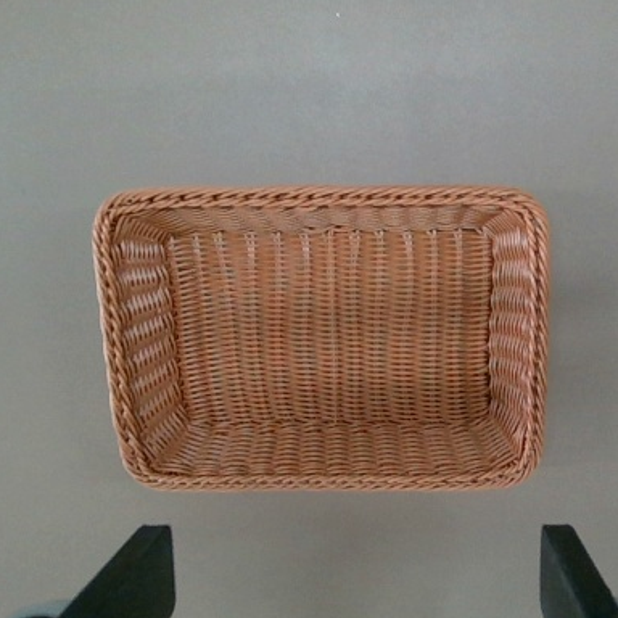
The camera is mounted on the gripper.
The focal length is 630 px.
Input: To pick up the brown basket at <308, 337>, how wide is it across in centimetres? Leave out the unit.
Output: 24
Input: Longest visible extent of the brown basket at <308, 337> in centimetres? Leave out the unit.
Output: 34
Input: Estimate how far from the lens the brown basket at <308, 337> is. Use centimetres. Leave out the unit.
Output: 54
